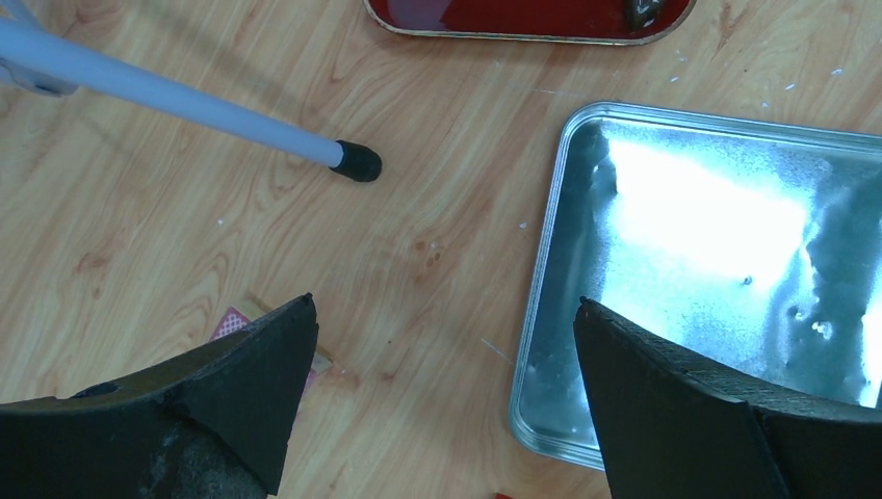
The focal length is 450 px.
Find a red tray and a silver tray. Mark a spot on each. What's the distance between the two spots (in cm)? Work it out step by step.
Red tray: pixel (577, 21), depth ≈ 23.5 cm
Silver tray: pixel (711, 231), depth ≈ 22.8 cm
Offset across the image ≈ 12.9 cm
Depth offset = 23.5 − 22.8 = 0.7 cm
Total distance = √(offset across the image² + depth offset²) = √(12.9² + 0.7²) = 12.9 cm
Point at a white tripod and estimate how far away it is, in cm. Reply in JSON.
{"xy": [50, 67], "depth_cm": 14.6}
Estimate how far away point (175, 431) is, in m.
0.07
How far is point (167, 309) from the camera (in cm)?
28.4
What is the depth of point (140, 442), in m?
0.06
